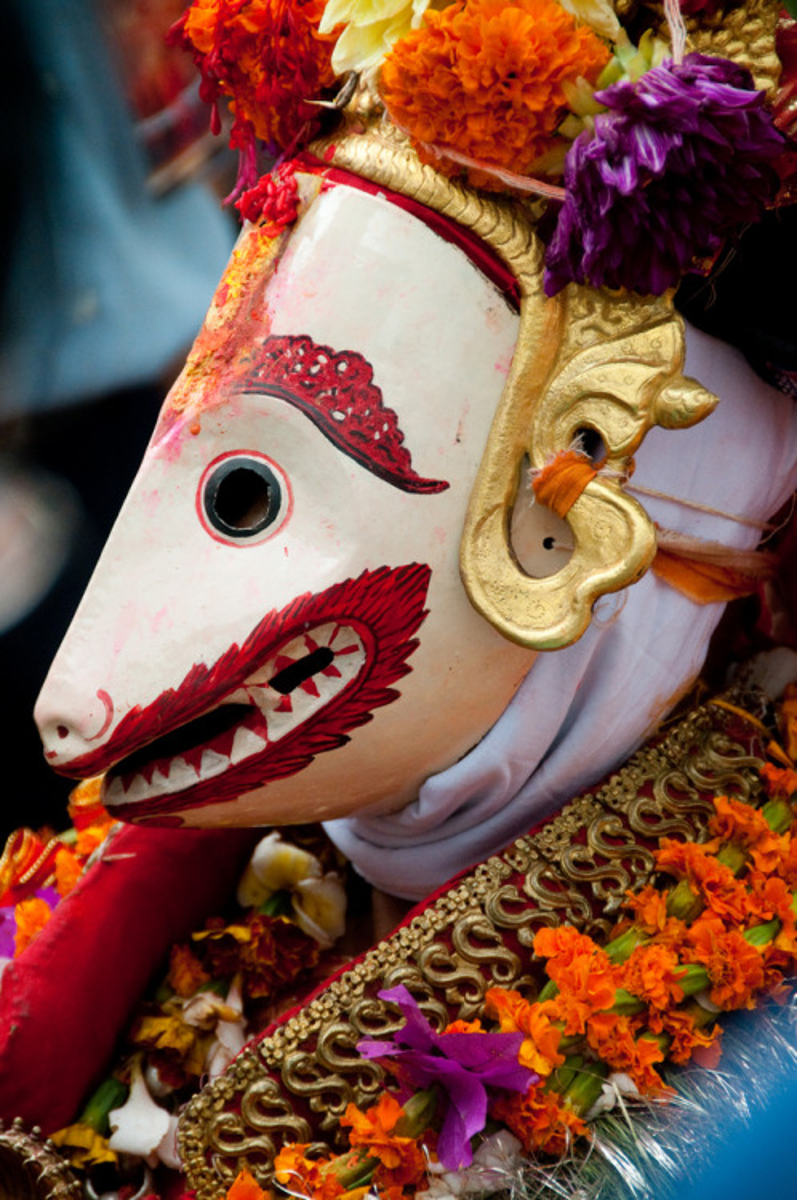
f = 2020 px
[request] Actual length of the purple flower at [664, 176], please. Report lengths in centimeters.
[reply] 9.6 cm
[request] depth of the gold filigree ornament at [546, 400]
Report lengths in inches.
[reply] 27.7 in
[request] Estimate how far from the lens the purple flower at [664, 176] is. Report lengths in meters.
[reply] 0.659 m
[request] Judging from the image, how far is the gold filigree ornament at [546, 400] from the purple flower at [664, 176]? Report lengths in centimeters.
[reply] 9.0 cm
